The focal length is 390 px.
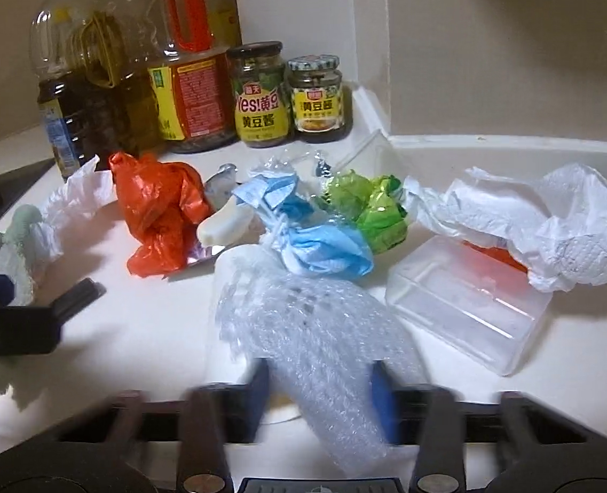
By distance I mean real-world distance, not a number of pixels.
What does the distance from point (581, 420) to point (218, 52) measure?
495 mm

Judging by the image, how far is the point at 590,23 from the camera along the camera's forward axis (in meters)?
0.234

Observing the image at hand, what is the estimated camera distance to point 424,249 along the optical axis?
0.280 m

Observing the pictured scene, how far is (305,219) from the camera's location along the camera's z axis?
9.22 inches

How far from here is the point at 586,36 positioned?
0.793 ft

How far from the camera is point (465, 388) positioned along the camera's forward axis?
0.184m

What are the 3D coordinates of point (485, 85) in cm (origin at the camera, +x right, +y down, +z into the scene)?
(14.4, -13.2, 28.0)

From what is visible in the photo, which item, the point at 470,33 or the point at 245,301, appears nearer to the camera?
the point at 245,301

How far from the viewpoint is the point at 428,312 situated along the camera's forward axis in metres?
0.229

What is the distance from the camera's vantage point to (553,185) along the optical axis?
18.9cm

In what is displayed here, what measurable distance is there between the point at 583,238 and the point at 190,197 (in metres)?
0.249

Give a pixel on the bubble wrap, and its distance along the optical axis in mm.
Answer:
[322,348], 141 mm

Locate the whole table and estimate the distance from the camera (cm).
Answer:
(589,385), 16.8 cm

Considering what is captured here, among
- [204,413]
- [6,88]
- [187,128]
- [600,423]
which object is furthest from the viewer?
[6,88]

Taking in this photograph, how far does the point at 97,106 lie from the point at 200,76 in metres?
0.129

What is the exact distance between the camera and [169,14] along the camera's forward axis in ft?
1.314

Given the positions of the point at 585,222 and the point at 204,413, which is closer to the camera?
the point at 204,413

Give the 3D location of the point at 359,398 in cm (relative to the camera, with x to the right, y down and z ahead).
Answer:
(1.9, 5.1, 12.7)

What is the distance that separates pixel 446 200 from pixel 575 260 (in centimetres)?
8.0
